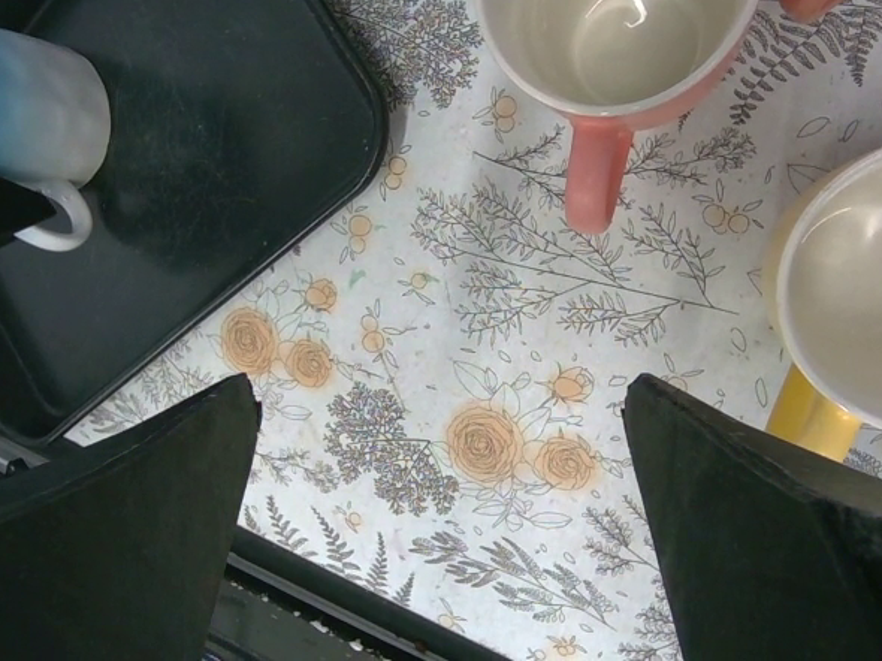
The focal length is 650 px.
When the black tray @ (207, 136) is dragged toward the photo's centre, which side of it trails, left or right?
Left

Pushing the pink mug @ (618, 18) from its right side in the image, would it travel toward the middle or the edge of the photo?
The middle

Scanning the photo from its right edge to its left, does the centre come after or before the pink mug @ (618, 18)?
After

